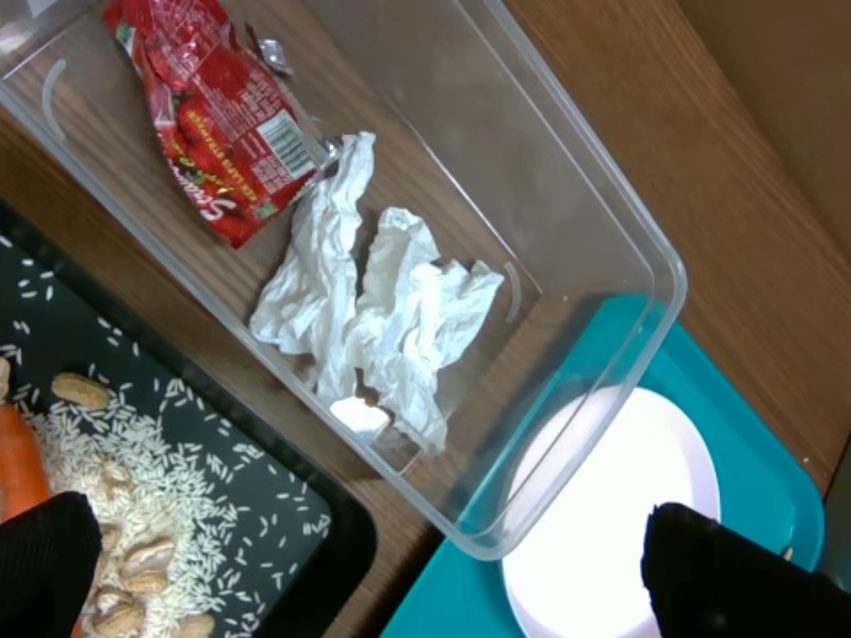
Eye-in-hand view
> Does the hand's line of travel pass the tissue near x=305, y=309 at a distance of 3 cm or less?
no
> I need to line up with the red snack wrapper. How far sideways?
About 6.3 cm to the left, I think.
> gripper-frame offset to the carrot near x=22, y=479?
Measured from the fingertips in the end effector's frame, the carrot near x=22, y=479 lies 14.9 cm to the left, 9.6 cm down and 11.8 cm forward.
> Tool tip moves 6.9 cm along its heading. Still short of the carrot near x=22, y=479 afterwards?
yes
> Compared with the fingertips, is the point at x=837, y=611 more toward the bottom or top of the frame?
The point at x=837, y=611 is nearer the bottom of the frame than the fingertips.
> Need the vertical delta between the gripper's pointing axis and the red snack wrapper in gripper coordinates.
Moving 2.1 cm up aligns it.
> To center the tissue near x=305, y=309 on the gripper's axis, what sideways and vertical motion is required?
It's 3.4 cm to the left and 5.3 cm down in the gripper's frame.
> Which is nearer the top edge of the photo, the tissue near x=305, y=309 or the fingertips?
The tissue near x=305, y=309 is nearer the top of the photo than the fingertips.
